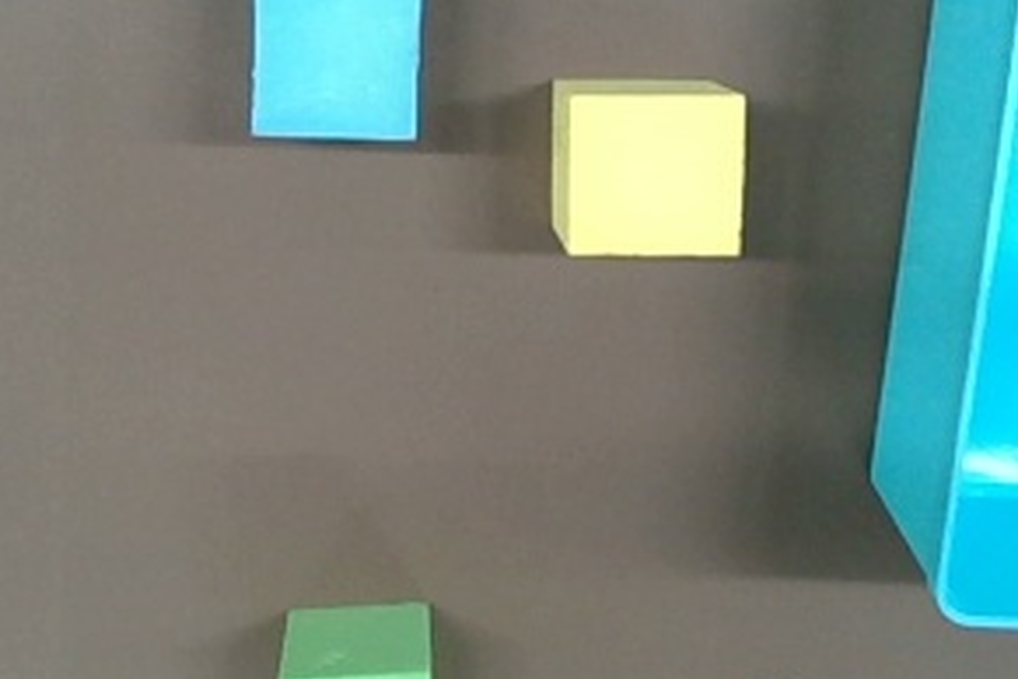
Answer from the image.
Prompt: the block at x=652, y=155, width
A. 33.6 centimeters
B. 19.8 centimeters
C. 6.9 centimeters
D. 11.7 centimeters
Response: C

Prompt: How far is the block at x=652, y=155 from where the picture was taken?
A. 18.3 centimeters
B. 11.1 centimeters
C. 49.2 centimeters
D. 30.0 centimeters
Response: C

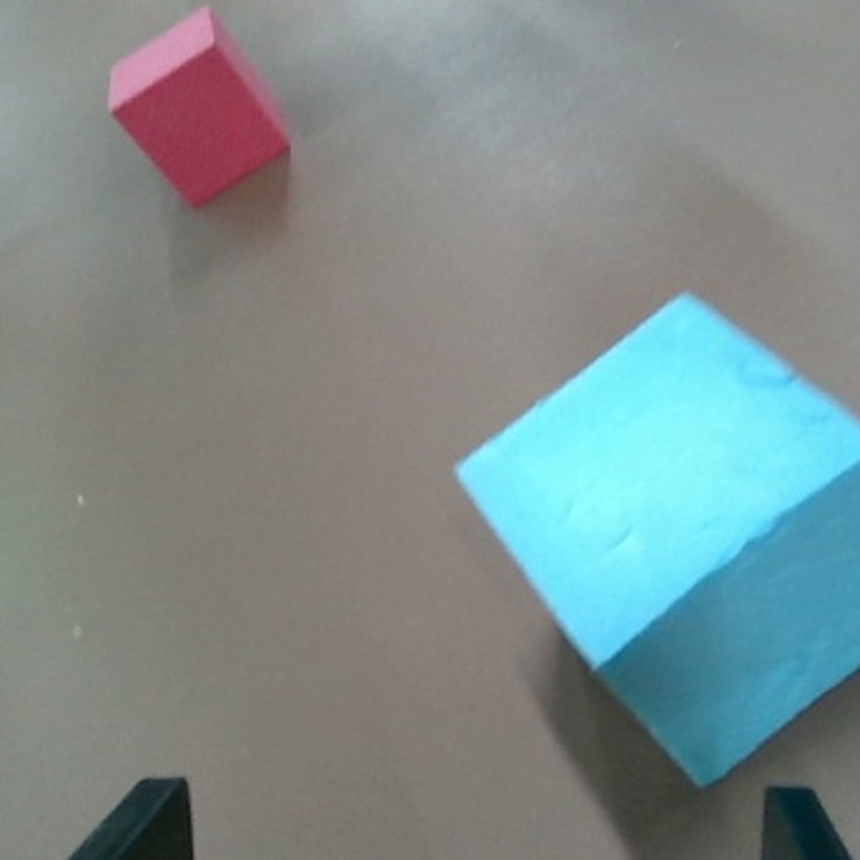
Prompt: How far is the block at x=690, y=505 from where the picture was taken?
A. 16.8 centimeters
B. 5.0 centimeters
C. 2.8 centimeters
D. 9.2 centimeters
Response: A

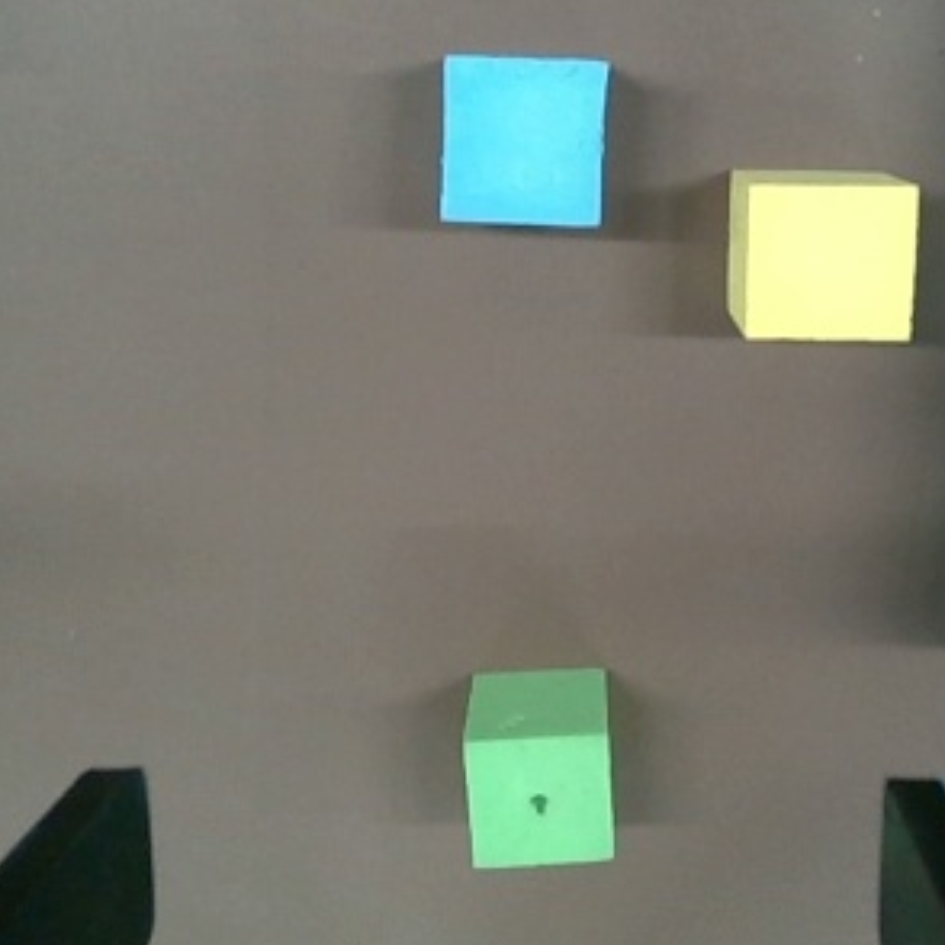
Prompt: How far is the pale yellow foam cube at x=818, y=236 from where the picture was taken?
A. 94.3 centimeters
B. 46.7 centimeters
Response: B

